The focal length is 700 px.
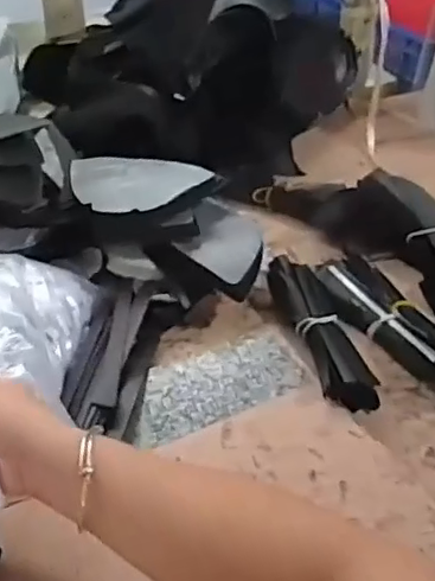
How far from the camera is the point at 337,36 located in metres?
1.016

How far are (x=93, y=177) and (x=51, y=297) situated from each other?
157 mm

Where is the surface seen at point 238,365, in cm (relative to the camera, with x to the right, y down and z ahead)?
(1.8, 7.1, 68.1)

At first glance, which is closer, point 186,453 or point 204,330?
point 186,453

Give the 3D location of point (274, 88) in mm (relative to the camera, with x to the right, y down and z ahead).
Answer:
(70, -259, 899)

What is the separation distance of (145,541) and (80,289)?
1.139ft

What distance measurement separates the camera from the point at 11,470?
0.453 m

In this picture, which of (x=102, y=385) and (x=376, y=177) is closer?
(x=102, y=385)

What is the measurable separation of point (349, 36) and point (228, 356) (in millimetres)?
576

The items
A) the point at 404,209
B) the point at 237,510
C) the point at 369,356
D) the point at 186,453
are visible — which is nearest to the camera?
the point at 237,510

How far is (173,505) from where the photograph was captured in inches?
16.90

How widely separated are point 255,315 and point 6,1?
1101 millimetres

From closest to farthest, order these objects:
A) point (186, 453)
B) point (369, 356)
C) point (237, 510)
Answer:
point (237, 510)
point (186, 453)
point (369, 356)

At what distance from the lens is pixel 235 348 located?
70.0 centimetres

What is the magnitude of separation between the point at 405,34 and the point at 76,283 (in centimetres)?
71.5

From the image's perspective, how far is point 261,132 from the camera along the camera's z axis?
0.905 m

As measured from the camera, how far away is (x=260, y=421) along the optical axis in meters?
0.630

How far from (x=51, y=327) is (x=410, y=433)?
342 millimetres

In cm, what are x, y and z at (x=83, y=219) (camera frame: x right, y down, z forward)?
(-15.0, -7.9, 76.3)

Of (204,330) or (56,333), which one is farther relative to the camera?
(204,330)

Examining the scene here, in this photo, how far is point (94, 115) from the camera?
0.915 metres

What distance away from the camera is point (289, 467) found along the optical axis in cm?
59.6

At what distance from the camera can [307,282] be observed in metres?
0.769
